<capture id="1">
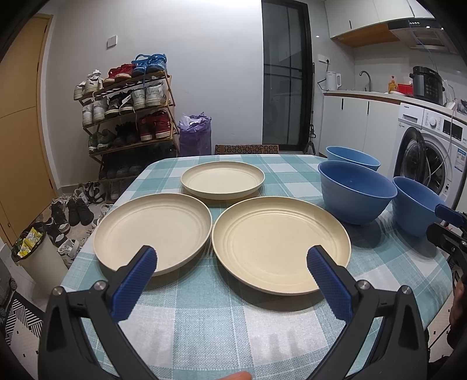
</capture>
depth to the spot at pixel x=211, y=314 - 15.9 centimetres
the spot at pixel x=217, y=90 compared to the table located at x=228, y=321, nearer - The table located at x=228, y=321
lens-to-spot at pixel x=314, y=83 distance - 167.1 centimetres
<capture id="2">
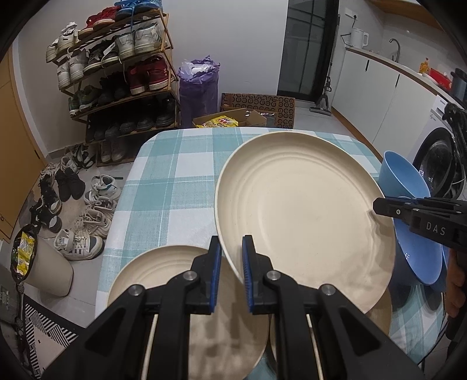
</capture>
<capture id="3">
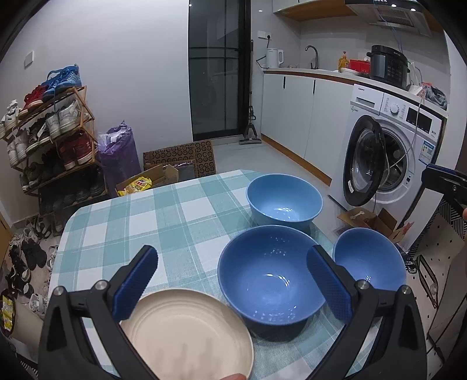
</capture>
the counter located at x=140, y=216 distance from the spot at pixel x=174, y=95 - 88.5 centimetres
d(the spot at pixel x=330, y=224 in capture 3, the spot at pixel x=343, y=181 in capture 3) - 29.0 centimetres
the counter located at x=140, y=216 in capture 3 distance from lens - 43.4 centimetres
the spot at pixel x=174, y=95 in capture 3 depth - 98.2 centimetres
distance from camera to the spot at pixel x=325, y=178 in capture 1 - 26.8 centimetres
